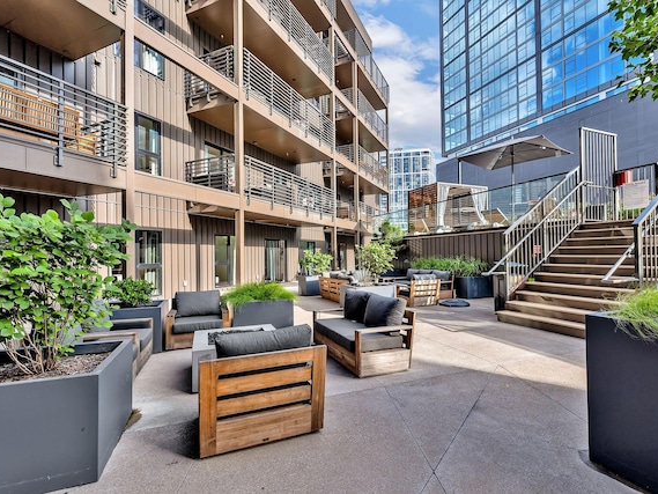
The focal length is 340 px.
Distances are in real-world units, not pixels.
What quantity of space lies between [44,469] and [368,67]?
22.8 m

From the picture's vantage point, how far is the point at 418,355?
4848mm

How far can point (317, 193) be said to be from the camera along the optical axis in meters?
14.4

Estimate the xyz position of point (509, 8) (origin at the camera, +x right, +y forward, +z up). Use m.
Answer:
(14.84, 27.88, 19.58)

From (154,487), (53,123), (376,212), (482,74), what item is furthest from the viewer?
(482,74)

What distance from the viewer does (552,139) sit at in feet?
75.6

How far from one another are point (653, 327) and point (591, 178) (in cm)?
888

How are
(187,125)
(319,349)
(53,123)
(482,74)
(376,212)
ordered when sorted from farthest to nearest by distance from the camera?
(482,74) → (376,212) → (187,125) → (53,123) → (319,349)

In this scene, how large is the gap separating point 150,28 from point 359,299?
271 inches

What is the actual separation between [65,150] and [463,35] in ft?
125

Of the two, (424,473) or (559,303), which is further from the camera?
(559,303)

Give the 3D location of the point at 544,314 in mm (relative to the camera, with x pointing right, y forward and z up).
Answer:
(4151, 6525, -1291)

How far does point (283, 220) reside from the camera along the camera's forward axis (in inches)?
491

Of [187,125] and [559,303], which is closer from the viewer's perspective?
[559,303]

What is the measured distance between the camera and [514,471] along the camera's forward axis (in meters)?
2.28

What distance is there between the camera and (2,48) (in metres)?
6.38

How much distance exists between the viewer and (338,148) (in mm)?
17820

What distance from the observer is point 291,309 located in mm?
6057

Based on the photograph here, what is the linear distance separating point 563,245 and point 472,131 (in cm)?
2736

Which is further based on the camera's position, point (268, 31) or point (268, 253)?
point (268, 253)

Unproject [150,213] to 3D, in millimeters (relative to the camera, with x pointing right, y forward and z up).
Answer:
(-4672, 9204, 884)

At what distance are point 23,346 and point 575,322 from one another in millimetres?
7417

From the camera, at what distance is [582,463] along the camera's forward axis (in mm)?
2344
